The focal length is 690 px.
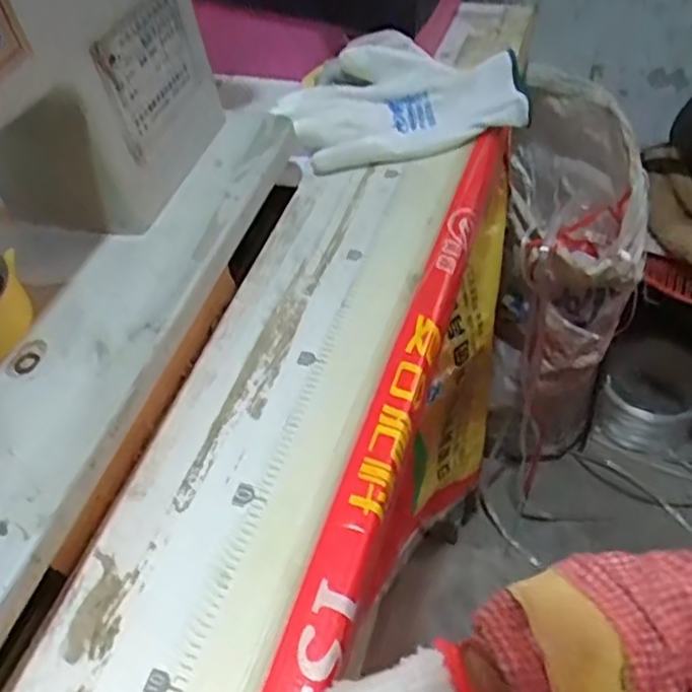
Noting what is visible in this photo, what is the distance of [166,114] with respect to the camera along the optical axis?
454 mm

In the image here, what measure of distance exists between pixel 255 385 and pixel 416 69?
1.056ft

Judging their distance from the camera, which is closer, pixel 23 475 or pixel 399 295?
pixel 23 475

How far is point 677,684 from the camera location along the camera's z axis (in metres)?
0.237

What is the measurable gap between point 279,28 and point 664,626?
0.580m

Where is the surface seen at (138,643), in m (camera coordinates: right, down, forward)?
(-0.100, 0.143, 0.331)

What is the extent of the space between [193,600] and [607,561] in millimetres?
197

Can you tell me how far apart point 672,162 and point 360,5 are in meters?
0.614

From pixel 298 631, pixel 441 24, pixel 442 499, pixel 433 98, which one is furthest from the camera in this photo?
pixel 442 499

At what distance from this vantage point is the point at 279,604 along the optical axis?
0.334m

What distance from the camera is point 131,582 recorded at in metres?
0.351

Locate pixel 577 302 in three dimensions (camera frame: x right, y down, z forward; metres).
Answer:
(0.273, -0.051, 0.811)

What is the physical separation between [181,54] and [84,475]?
0.288m

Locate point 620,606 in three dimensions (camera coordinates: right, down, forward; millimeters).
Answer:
(104, 99, 261)

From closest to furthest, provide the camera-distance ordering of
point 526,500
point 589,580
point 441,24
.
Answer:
point 589,580 → point 441,24 → point 526,500

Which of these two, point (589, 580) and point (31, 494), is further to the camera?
point (31, 494)

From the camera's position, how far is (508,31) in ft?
2.234

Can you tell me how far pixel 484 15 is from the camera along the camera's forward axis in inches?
28.38

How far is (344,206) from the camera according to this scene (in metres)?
0.542

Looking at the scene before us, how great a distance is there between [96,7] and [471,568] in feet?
3.092

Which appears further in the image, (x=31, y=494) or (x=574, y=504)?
(x=574, y=504)

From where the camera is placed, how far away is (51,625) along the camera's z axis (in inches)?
13.38

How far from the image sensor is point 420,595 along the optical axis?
41.61 inches
